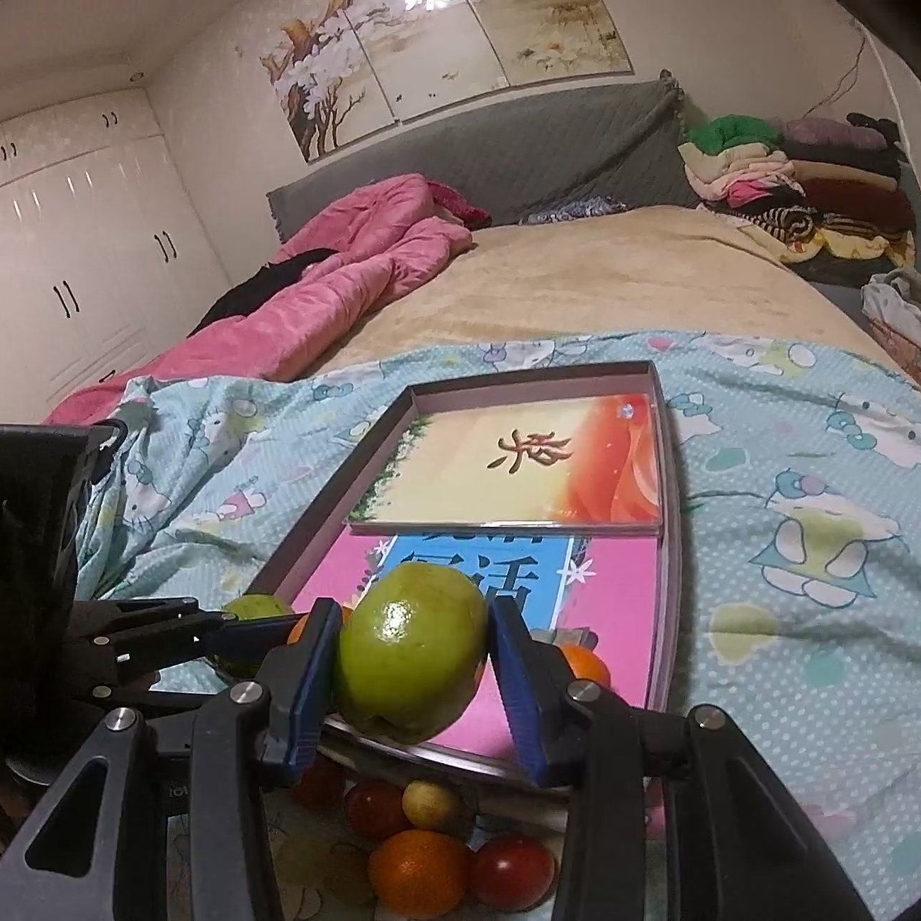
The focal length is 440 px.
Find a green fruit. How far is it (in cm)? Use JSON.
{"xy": [411, 656], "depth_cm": 9.4}
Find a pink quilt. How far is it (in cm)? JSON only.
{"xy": [344, 284], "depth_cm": 80.5}
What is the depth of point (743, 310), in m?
0.391
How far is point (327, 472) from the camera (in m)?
0.379
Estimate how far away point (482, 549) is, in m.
0.249
